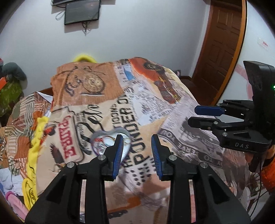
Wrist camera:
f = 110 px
Q1. Estimate, in the real 3D scene, the distance from the spot at pixel (x=153, y=57) to the spot at pixel (x=139, y=188).
A1. Roughly 1.68m.

Q2. Find how much deeper the spot at pixel (x=199, y=74) is than the spot at pixel (x=164, y=41) in this image.
A2. Roughly 0.46m.

Q3. Is the spot at pixel (x=54, y=154) less than 0.4m from the camera? (yes/no)
A3. Yes.

Q4. How far is it from the spot at pixel (x=199, y=74) over to the spot at pixel (x=54, y=154)?
A4. Roughly 2.35m.

Q5. Give me the depth of the spot at pixel (x=139, y=188).
A5. Roughly 0.18m.

Q6. Of the two, the spot at pixel (x=153, y=57) and the spot at pixel (x=125, y=110), which is closest to the camera?
A6. The spot at pixel (x=125, y=110).

Q7. I need the actual distance from the spot at pixel (x=164, y=41) to the spot at pixel (x=176, y=55), not the on-screen one.
A7. Roughly 0.40m.

